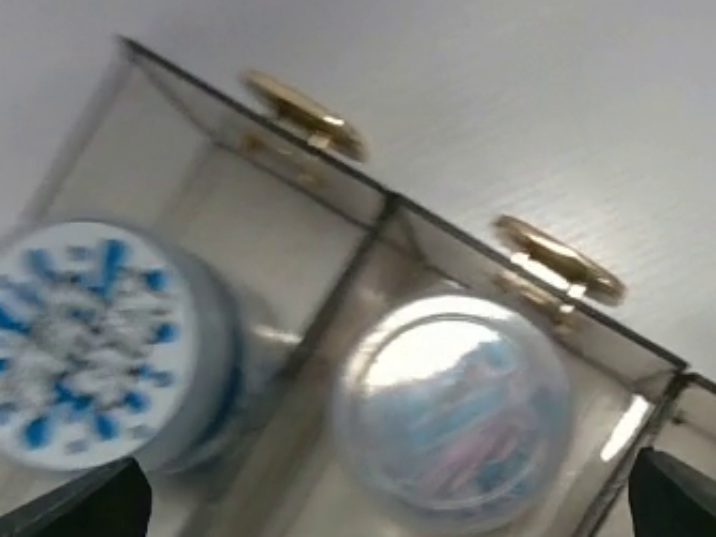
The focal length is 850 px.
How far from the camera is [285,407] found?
218mm

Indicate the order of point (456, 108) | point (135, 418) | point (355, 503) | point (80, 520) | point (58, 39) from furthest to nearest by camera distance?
point (58, 39) → point (456, 108) → point (355, 503) → point (135, 418) → point (80, 520)

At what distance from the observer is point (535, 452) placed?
198mm

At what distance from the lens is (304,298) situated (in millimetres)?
265

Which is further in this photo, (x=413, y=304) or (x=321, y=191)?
(x=321, y=191)

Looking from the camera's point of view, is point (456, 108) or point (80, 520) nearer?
point (80, 520)

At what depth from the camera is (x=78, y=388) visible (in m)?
0.20

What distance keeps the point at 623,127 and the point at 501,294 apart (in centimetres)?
7.2

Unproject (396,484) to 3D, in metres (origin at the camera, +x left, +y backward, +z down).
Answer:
(-0.009, -0.201, 0.052)

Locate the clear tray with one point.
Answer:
[394, 210]

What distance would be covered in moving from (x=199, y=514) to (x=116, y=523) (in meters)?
0.07

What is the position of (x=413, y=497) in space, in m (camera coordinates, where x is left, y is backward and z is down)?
(-0.013, -0.200, 0.055)

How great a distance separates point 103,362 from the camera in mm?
197

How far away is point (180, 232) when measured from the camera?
275mm

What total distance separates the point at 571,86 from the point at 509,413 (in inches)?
4.69

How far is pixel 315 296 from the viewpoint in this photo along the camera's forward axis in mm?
265

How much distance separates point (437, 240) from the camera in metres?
0.21
